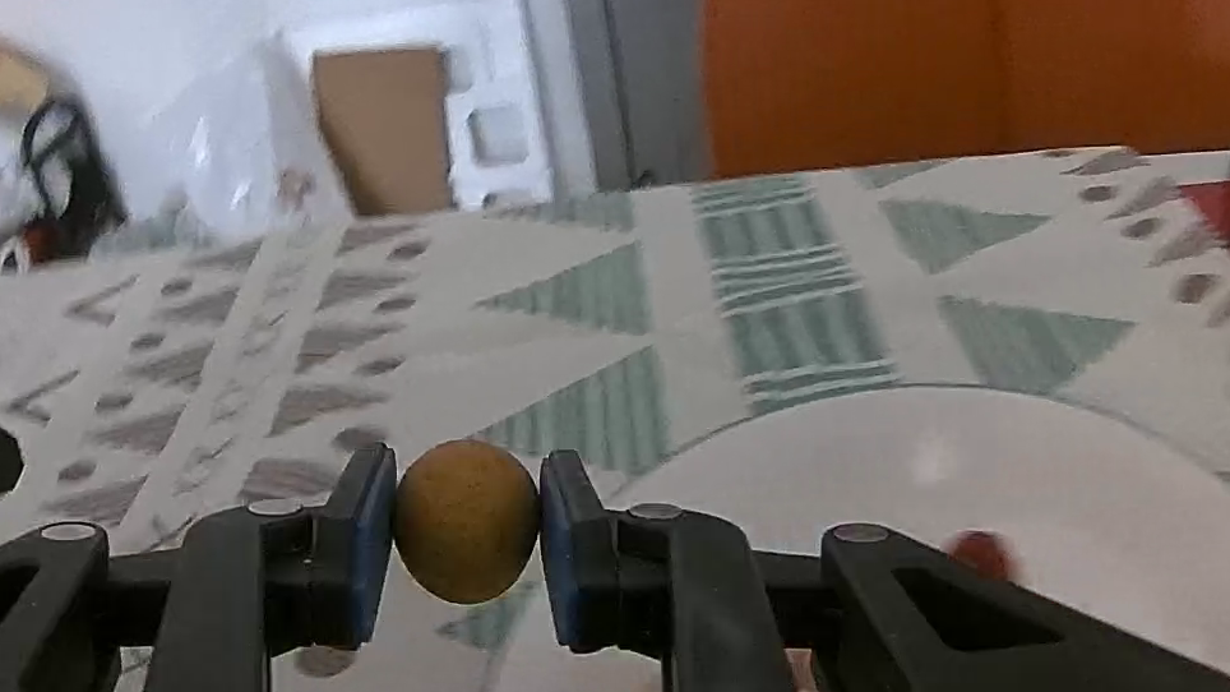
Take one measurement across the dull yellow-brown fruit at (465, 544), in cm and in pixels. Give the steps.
Physical size ~ 2.2 cm
Edge pixels: (465, 441), (465, 604)
Size in pixels = 604 - 441 = 163 px
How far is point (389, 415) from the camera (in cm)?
35.0
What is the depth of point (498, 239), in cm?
45.4
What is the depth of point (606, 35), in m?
1.622
